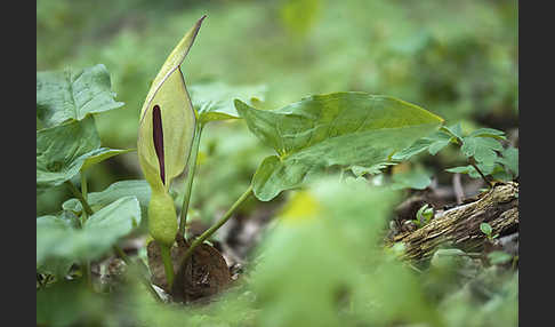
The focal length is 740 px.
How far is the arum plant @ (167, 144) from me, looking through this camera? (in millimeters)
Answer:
approx. 594 millimeters
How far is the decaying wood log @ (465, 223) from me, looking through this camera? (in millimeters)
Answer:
approx. 593 millimeters
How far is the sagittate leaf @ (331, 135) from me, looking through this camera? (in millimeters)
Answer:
approx. 572 millimeters
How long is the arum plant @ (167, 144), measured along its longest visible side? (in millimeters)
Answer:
approx. 212 millimeters
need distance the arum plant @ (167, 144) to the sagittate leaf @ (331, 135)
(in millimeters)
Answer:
approx. 132 millimeters
